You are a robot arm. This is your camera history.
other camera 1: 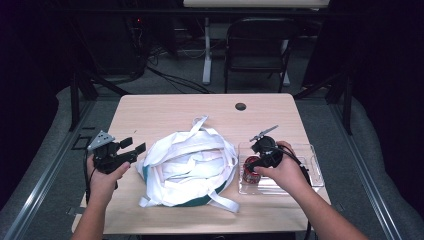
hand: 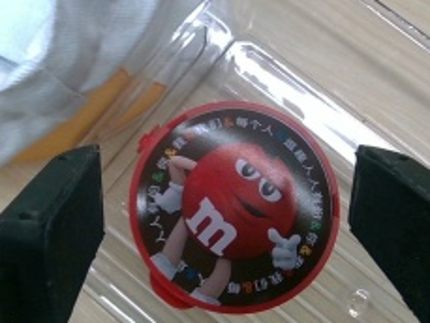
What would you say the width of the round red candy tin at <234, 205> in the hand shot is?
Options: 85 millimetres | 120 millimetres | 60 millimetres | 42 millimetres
60 millimetres

